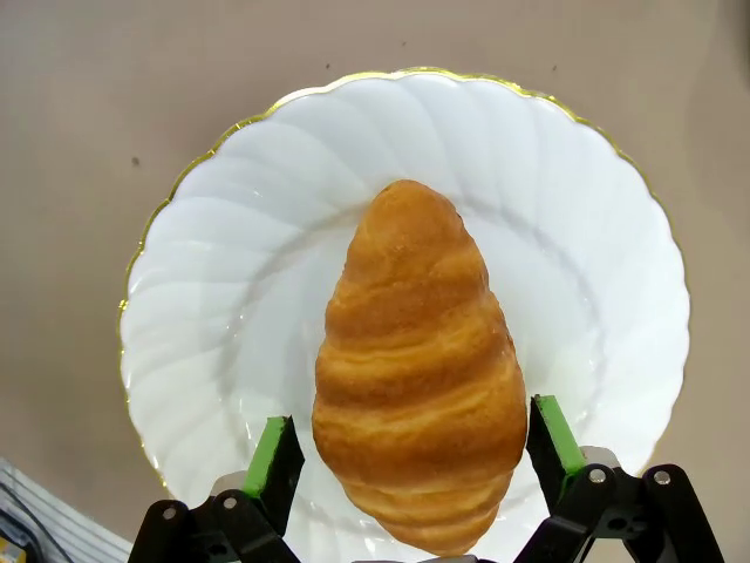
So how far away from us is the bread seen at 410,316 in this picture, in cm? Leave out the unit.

11.3

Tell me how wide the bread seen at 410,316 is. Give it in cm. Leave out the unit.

6.2

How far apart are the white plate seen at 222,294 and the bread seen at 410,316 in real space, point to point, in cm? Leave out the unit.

6.4

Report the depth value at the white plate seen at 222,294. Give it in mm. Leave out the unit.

134

